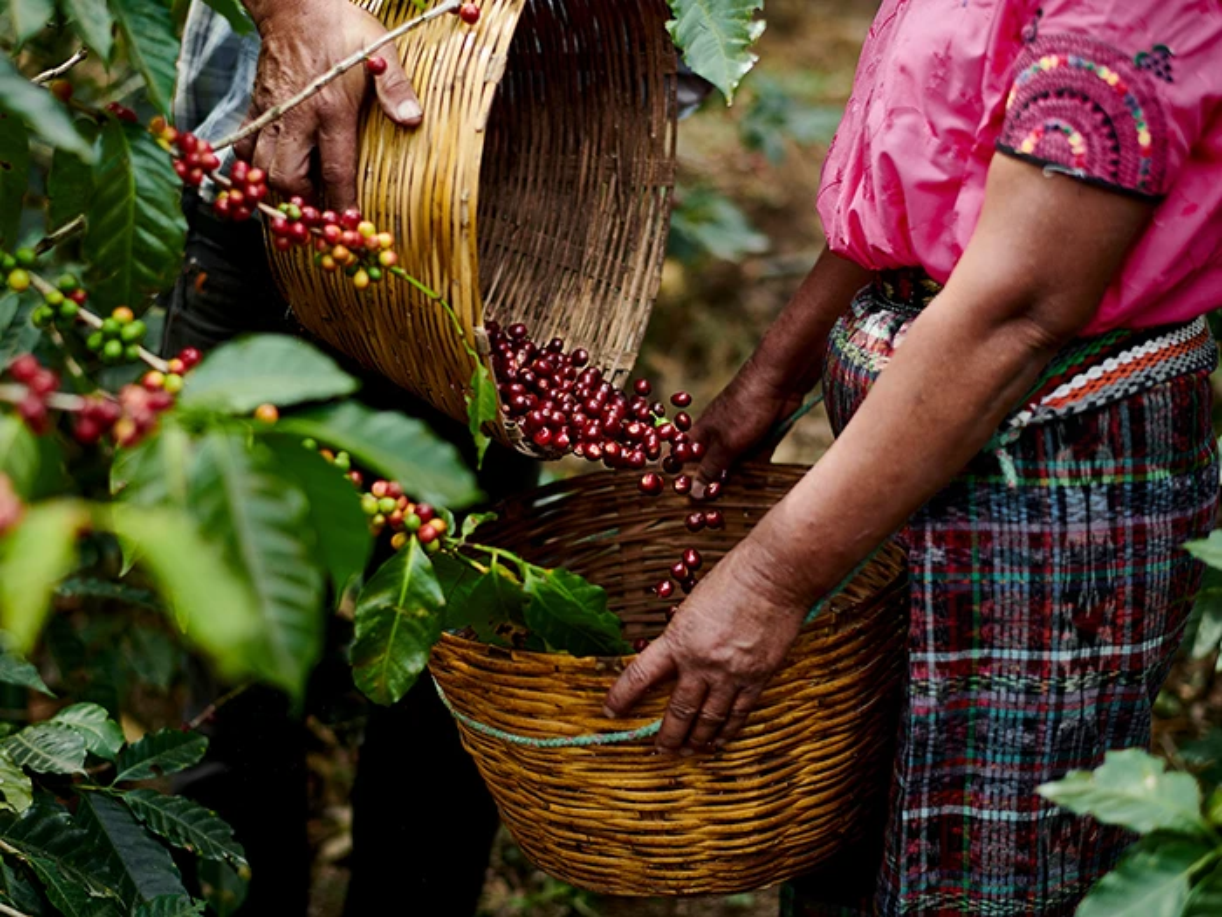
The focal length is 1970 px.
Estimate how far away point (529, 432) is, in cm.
184.6
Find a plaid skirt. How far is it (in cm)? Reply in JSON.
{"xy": [1029, 640], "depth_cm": 164.1}
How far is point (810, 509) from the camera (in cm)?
158.2
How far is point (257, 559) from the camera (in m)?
1.143
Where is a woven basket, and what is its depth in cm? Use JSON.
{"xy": [624, 776], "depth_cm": 169.3}
